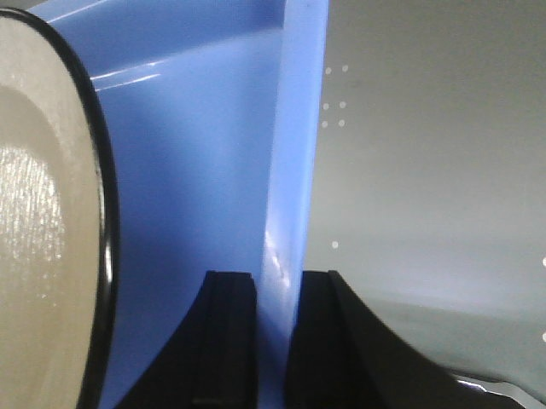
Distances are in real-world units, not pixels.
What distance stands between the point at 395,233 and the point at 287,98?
1.055 metres

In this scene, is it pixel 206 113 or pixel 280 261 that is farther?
pixel 206 113

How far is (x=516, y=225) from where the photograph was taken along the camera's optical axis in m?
0.968

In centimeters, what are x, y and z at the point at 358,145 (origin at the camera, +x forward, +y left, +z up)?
(118.3, -24.1, 12.8)

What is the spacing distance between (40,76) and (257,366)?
0.370 ft

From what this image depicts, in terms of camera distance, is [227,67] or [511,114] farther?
[511,114]

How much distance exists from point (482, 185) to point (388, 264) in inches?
11.79

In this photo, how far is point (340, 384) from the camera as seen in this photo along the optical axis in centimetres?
7.0

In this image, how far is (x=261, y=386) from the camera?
0.088m

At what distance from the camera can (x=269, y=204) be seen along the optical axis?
10.3 centimetres

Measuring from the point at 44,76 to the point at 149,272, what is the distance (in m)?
0.093

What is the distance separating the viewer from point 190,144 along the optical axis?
192 millimetres

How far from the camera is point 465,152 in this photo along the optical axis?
3.416 feet

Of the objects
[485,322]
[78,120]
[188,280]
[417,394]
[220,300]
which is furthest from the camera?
[485,322]

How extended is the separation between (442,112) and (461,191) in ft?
0.678

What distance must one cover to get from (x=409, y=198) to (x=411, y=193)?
13mm

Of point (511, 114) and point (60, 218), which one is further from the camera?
point (511, 114)

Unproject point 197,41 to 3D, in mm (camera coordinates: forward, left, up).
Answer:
(189, 33, 67)

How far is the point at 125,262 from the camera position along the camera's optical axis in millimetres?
189

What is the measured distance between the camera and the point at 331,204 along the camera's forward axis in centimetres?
120.5

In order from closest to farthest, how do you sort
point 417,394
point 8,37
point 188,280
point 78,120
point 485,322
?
point 417,394 < point 78,120 < point 8,37 < point 188,280 < point 485,322

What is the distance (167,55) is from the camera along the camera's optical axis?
7.57 inches

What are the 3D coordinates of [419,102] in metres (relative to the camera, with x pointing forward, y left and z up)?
(1.113, -0.385, 0.232)
